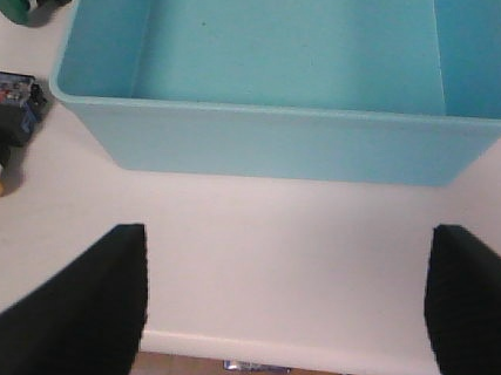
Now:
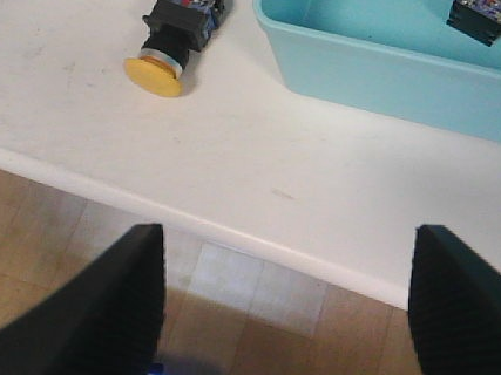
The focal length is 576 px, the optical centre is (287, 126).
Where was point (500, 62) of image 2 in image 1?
[319, 108]
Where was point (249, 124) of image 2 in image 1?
[84, 211]
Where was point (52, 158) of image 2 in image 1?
out of view
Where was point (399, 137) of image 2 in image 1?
[238, 194]
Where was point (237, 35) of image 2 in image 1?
[63, 125]
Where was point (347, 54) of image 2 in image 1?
[155, 116]
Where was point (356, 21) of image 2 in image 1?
[181, 93]
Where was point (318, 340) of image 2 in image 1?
out of view
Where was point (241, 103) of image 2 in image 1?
[73, 191]
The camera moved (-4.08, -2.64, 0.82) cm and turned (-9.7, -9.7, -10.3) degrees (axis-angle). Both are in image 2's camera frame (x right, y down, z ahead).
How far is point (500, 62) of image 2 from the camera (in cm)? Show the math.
Match in image 1: (319, 108)
Lens distortion: small
Corrected for the turn = (319, 108) rotated by (9.7, 9.7, 10.3) degrees = (432, 23)
Disparity in x = 432 - 500 = -68 px
Pixels from centre = 432 - 287 = 145 px
Depth = (focal length * move right - pixels from centre * move ahead) / disparity = (576 * (-4.08) - 145 * 0.82) / (-68) = (-2350.08 - 118.9) / (-68) = -2468.98 / (-68) = 36.3 cm
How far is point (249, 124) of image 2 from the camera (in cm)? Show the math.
Match in image 1: (84, 211)
Lens distortion: small
Corrected for the turn = (84, 211) rotated by (9.7, 9.7, 10.3) degrees = (186, 84)
Disparity in x = 186 - 249 = -63 px
Pixels from centre = 186 - 287 = -101 px
Depth = (focal length * move right - pixels from centre * move ahead) / disparity = (576 * (-4.08) - (-101) * 0.82) / (-63) = (-2350.08 - (-82.82)) / (-63) = -2267.26 / (-63) = 36.0 cm
